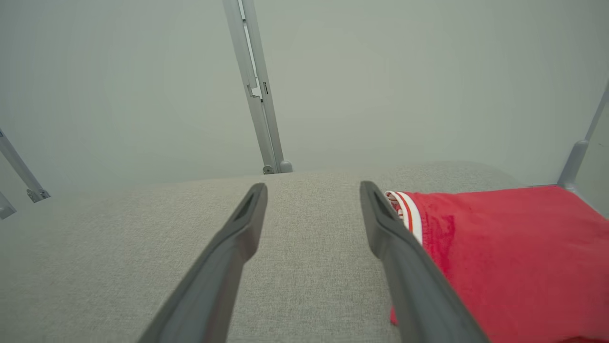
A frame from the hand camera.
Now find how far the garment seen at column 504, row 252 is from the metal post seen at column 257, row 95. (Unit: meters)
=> 0.667
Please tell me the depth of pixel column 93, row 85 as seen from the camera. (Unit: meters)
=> 0.720
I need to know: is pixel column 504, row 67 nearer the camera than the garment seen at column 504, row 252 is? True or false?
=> False.
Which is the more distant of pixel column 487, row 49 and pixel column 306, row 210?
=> pixel column 487, row 49
